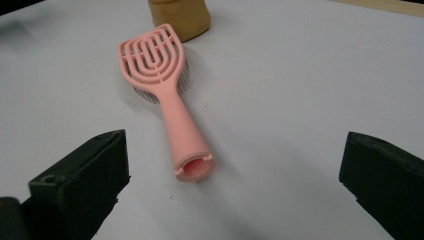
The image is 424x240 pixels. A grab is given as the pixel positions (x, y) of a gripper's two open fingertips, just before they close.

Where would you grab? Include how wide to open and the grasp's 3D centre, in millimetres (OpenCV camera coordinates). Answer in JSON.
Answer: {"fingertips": [[125, 98], [198, 72]], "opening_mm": 86, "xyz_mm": [-55, -39, 244]}

